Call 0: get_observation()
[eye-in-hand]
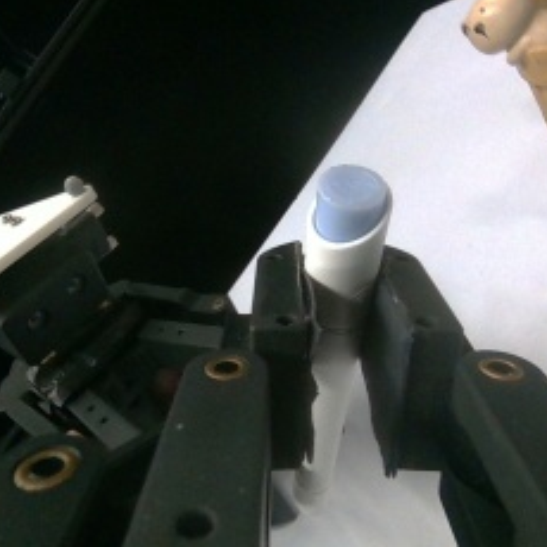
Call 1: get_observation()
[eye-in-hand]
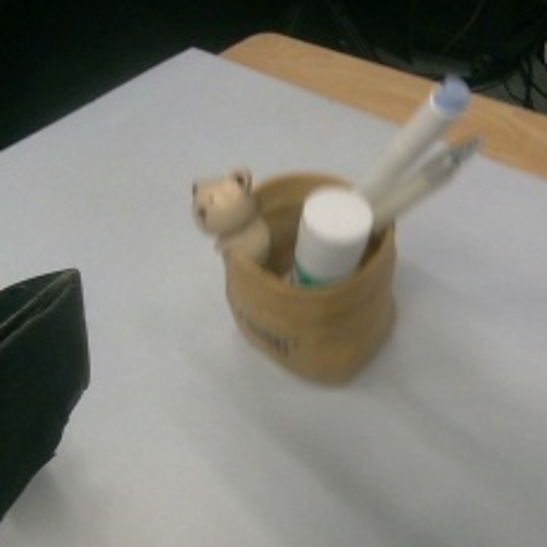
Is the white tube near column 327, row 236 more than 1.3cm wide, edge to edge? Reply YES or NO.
YES.
